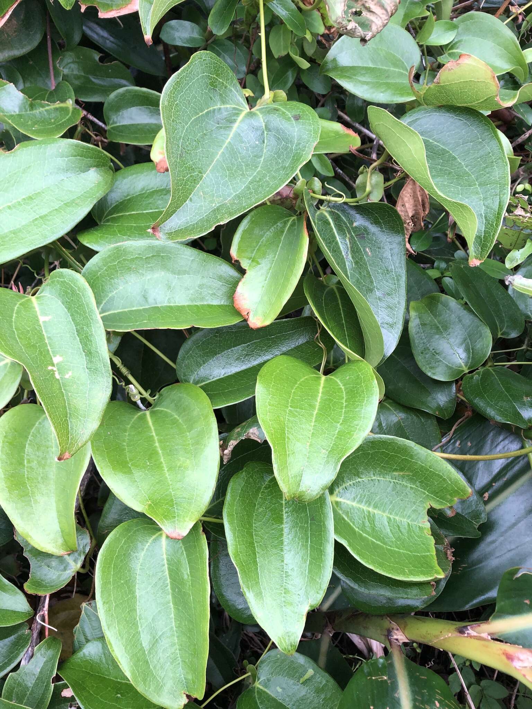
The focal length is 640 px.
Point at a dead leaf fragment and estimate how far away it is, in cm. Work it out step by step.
Position in the image: (412, 208)
Edges: (410, 253), (413, 179)
Size in the image = √((413 − 410)² + (253 − 179)²) = 74 px
Physical size ≈ 4.0 cm
Depth = focal length × physical size / size in the image = 640 × 4.0 / 74 = 34.6 cm
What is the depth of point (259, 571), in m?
0.284
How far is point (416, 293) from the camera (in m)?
0.379
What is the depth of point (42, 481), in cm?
29.4
